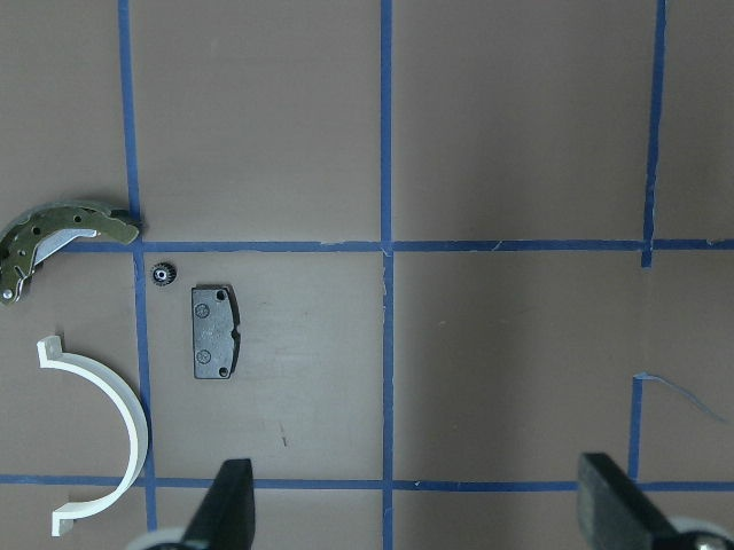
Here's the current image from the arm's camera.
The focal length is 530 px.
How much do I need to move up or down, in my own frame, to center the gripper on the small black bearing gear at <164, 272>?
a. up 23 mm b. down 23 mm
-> a. up 23 mm
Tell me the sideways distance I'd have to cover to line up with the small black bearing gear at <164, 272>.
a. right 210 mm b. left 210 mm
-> b. left 210 mm
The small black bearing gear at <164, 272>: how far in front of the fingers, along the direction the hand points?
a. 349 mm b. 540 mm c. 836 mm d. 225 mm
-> a. 349 mm
